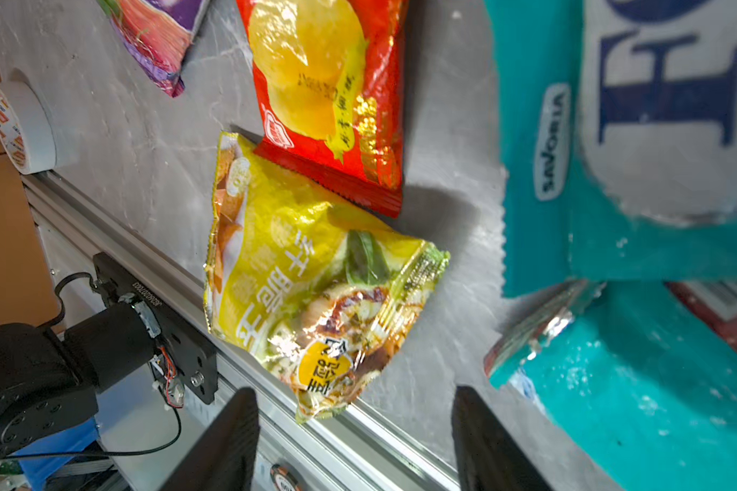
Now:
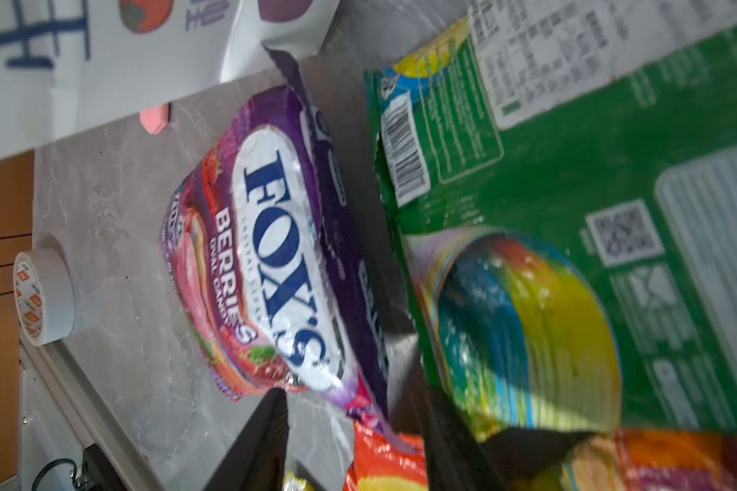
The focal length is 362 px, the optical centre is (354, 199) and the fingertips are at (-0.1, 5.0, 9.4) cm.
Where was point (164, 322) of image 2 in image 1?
[111, 76]
